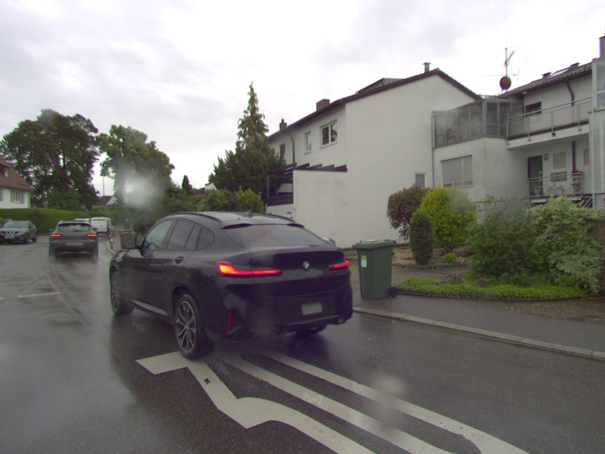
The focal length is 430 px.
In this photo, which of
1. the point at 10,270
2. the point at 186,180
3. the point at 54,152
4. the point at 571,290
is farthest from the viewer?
the point at 54,152

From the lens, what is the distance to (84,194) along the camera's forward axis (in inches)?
2936

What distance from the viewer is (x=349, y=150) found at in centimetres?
2210

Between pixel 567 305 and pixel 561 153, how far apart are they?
16128mm

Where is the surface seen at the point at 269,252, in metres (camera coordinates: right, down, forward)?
(-0.29, 0.22, 3.80)

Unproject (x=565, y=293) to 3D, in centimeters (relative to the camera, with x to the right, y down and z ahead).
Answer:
(483, 119, 783)

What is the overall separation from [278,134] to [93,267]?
16.1 meters

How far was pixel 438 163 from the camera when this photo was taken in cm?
2428

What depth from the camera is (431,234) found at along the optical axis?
43.2ft

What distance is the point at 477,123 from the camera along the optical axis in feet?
84.1

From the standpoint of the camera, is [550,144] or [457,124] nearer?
[550,144]

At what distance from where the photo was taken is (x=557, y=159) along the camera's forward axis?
2118 cm

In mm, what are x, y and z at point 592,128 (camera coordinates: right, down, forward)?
(11415, -3761, 16666)

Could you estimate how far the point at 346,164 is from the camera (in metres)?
22.1

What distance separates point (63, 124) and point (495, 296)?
82.5m

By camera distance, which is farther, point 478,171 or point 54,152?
point 54,152

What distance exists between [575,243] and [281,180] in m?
18.8

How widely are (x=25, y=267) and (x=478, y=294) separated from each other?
602 inches

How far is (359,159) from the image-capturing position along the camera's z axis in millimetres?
22431

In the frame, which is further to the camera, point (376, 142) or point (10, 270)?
point (376, 142)

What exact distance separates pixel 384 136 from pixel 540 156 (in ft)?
26.7

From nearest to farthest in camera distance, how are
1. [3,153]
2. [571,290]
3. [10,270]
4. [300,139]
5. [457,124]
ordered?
[571,290] < [10,270] < [457,124] < [300,139] < [3,153]

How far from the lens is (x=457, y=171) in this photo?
23200 millimetres
